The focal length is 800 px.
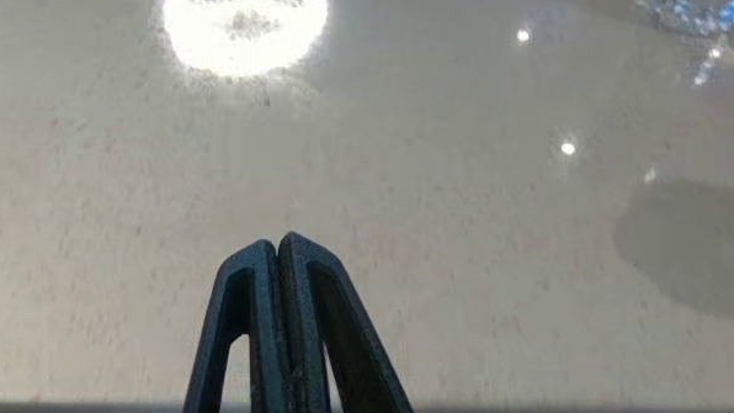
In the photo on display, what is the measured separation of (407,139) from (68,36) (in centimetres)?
25.8

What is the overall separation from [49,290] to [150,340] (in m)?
0.06

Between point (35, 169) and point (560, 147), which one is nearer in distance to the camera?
point (35, 169)

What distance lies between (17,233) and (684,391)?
0.35m

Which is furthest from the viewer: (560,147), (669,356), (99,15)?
(99,15)

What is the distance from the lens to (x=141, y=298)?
0.39 metres

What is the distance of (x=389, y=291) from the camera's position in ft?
1.35

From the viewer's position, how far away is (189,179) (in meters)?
0.46

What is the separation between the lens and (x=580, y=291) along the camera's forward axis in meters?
0.43

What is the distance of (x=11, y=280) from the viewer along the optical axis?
38.5 cm

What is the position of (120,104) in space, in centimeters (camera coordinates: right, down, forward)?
(-16.1, -6.7, 50.3)

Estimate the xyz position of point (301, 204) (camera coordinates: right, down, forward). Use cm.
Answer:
(-3.9, -0.1, 45.2)

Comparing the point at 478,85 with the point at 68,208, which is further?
the point at 478,85

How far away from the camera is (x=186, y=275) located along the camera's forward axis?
403mm

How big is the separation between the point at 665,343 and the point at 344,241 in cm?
16.6

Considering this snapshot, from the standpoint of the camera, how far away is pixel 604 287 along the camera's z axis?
17.07 inches

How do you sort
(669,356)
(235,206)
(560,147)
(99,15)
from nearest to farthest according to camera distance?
(669,356), (235,206), (560,147), (99,15)

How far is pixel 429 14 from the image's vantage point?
2.029 feet

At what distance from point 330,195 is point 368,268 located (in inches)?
2.31

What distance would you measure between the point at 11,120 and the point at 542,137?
1.097 ft

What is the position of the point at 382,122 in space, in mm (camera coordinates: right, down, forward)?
(7, -51, 515)

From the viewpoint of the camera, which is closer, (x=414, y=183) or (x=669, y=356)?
(x=669, y=356)

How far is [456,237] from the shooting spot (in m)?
0.45
